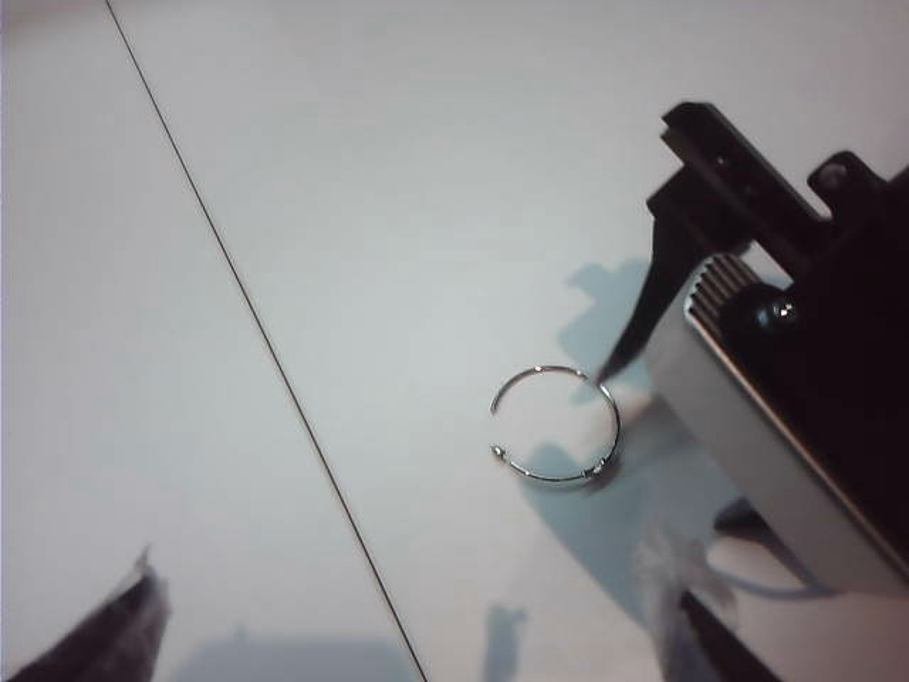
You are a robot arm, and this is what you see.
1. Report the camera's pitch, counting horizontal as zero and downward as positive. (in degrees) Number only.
61
